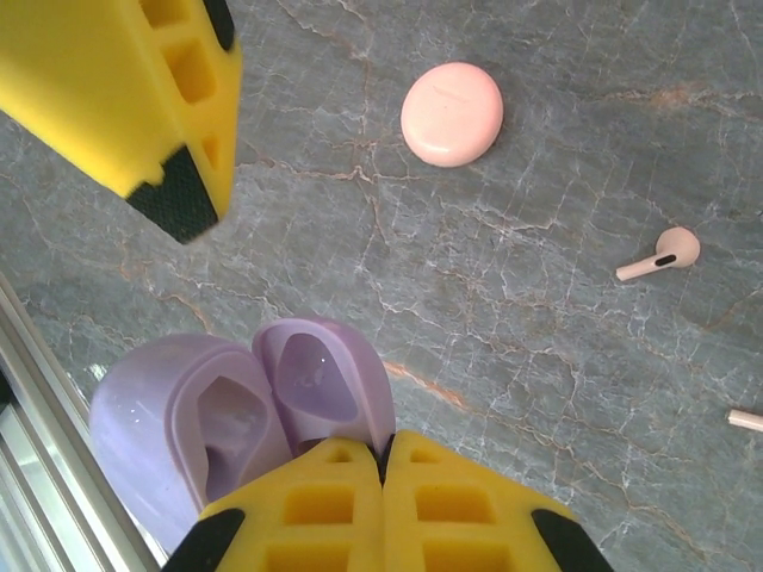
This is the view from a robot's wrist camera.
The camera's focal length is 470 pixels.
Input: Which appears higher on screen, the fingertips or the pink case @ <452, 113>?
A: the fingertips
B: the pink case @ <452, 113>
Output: B
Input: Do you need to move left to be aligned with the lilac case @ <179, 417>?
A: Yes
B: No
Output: A
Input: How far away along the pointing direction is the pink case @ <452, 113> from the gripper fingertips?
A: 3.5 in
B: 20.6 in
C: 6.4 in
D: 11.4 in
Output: C
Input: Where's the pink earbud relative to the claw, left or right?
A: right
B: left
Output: A
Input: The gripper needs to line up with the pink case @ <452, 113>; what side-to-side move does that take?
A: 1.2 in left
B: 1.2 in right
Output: B
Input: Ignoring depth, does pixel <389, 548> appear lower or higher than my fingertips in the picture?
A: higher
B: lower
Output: B
